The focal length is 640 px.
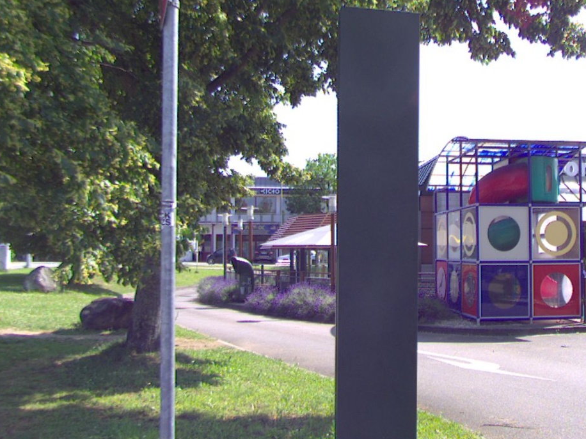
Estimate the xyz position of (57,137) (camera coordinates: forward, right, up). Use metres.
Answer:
(5.01, -1.72, 0.58)

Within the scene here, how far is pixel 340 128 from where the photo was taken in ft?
12.5

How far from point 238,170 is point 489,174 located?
5.78m

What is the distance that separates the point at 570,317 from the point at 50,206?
1168cm

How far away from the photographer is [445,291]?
15.9 metres

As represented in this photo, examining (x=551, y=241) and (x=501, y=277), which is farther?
(x=501, y=277)

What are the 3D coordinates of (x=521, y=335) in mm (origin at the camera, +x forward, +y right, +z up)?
(12261, 4613, -2240)

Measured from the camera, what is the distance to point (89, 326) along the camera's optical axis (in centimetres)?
1086

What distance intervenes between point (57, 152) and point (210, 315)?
12.9m

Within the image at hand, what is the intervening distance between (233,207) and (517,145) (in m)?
7.94

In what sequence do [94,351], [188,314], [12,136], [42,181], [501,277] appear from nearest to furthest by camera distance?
[12,136], [42,181], [94,351], [501,277], [188,314]

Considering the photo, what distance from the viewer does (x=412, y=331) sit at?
13301mm

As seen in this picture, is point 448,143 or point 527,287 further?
point 448,143

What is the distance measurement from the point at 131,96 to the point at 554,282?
12709 mm

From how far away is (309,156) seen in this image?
6549cm

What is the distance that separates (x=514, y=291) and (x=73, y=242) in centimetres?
1187

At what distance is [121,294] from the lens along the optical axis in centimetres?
2591

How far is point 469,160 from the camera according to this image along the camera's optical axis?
16.1 m

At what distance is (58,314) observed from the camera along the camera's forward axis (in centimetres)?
1342

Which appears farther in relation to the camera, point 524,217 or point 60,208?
point 524,217

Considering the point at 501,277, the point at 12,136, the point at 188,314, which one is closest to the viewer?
the point at 12,136

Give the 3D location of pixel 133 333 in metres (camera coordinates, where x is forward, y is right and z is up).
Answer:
(7.53, -1.79, -1.26)

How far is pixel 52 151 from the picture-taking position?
17.8 ft
